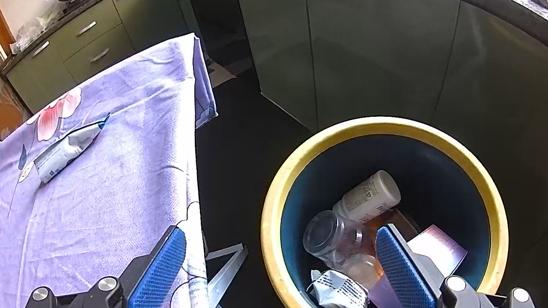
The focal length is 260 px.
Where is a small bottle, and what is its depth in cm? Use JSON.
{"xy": [370, 197], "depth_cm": 29.3}
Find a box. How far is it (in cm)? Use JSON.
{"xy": [436, 251], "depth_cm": 20.3}
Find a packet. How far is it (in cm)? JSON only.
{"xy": [338, 291], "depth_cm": 25.7}
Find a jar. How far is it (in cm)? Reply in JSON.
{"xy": [329, 236], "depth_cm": 26.9}
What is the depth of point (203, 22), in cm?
130.3
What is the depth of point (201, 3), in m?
1.173
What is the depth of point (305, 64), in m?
0.808
